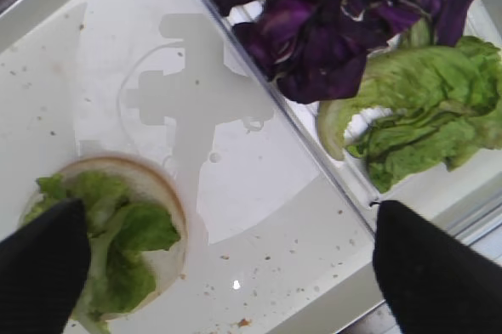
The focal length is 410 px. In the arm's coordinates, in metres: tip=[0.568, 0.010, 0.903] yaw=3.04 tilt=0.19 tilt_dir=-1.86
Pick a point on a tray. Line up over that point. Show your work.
Tray: pixel (436, 189)
Spot straight below the gripper: (222, 133)
Offset right in the image ≈ 0.132 m
Offset up in the image ≈ -0.036 m
Image right, in the arm's axes = (cos(yaw), sin(yaw)) = (cos(3.04), sin(3.04)) = (-0.995, 0.101)
Image up, in the arm's axes = (-sin(yaw), cos(yaw)) = (-0.101, -0.995)
Move = offset right * image right + offset up * image up = 0.132 * (-0.995, 0.101) + (-0.036) * (-0.101, -0.995) = (-0.128, 0.049) m
New position = tip + move = (0.568, 0.010) + (-0.128, 0.049) = (0.440, 0.059) m
Distance to move = sqrt((-0.128)^2 + 0.049^2) = 0.137 m
Lined up before moving (within 0.02 m)? 0.137 >= 0.02, so no
